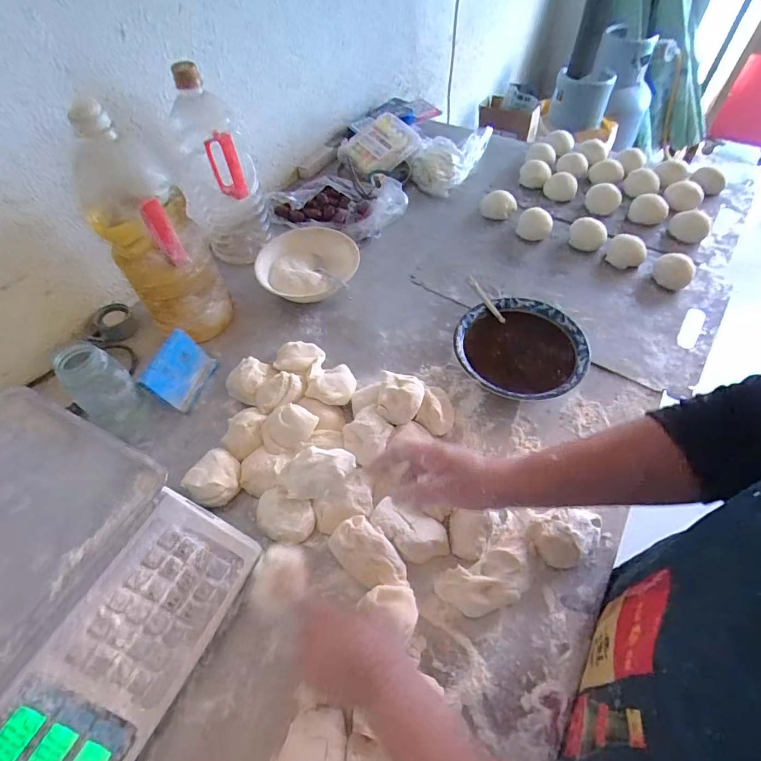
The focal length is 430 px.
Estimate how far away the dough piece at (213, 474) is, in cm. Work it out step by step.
Edge pixels: (193, 501), (235, 458)
True span ≈ 7.4 cm
Apparent span = √((235 - 193)² + (501 - 458)²) = 60 px
Depth = focal length × true span / apparent span = 430 × 7.4 / 60 = 53.0 cm
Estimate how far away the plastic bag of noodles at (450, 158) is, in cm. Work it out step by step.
Edge pixels: (488, 127), (432, 196)
True span ≈ 19.5 cm
Apparent span = √((488 - 432)² + (196 - 127)²) = 89 px
Depth = focal length × true span / apparent span = 430 × 19.5 / 89 = 94.2 cm
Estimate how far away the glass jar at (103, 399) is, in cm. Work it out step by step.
Edge pixels: (65, 347), (147, 440)
True span ≈ 15.8 cm
Apparent span = √((147 - 65)² + (440 - 347)²) = 124 px
Depth = focal length × true span / apparent span = 430 × 15.8 / 124 = 54.8 cm
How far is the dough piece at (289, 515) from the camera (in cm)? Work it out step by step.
Edge pixels: (255, 515), (315, 516)
True span ≈ 6.9 cm
Apparent span = √((315 - 255)² + (516 - 515)²) = 60 px
Depth = focal length × true span / apparent span = 430 × 6.9 / 60 = 49.5 cm
